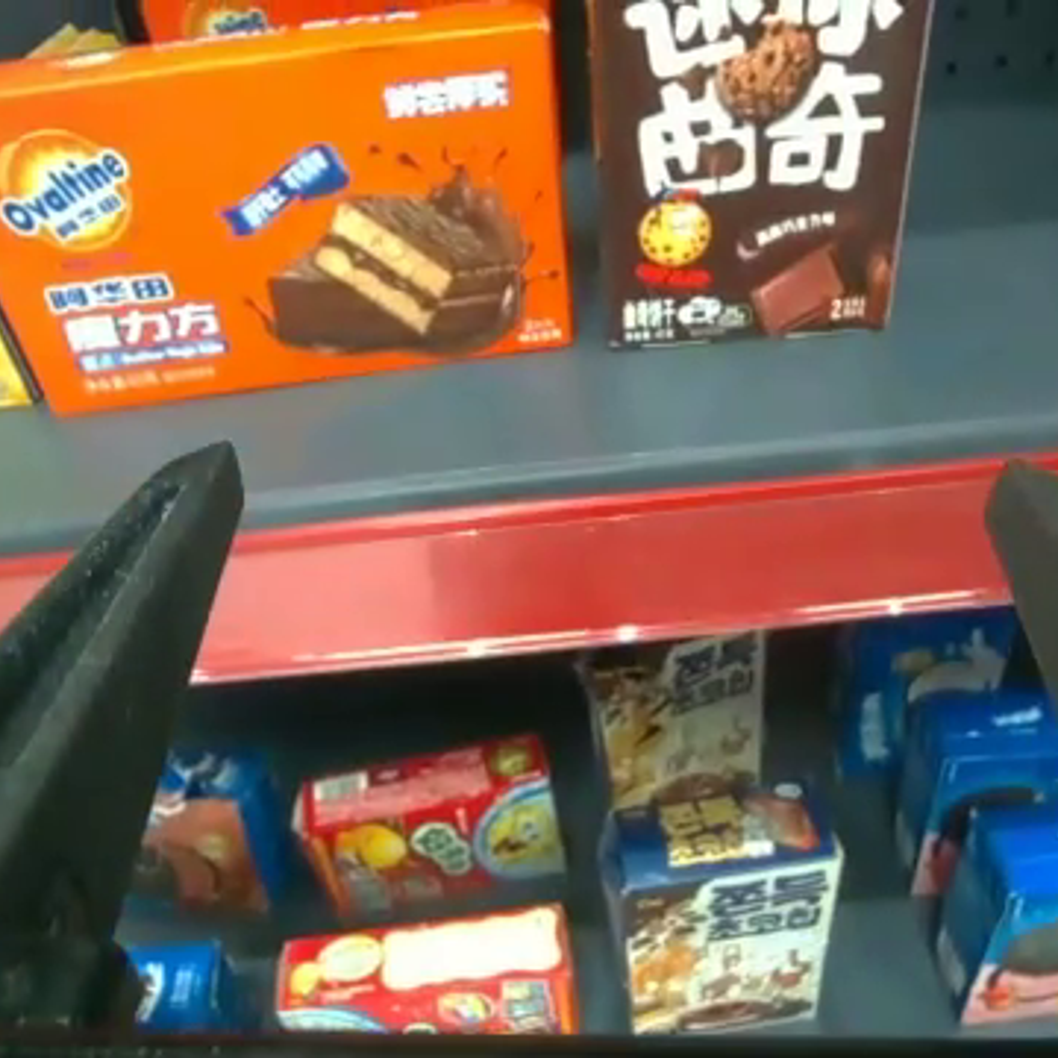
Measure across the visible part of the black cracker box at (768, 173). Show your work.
Real span ~ 9.1 cm
Opposite edges: (601, 173), (906, 173)
Apparent span = 906 - 601 = 305 px
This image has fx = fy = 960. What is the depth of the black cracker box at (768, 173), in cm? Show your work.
Distance = focal length * real span / apparent span = 960 * 9.1 / 305 = 28.6 cm
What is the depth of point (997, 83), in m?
0.486
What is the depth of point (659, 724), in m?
0.602
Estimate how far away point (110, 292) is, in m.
0.292
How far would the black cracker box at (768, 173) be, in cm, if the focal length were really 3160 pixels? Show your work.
Distance = focal length * real span / apparent span = 3160 * 9.1 / 305 = 94.3 cm
